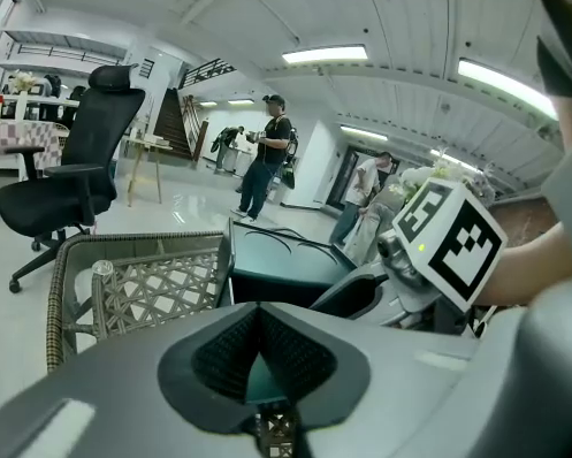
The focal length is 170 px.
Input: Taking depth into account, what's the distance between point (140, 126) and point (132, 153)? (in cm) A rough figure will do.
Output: Around 190 cm
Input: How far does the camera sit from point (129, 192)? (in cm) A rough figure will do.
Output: Around 147 cm
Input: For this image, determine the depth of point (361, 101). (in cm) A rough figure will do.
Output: Around 307 cm
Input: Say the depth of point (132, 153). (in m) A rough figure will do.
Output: Around 2.17 m
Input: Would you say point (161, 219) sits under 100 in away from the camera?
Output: Yes
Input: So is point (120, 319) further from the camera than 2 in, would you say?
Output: Yes
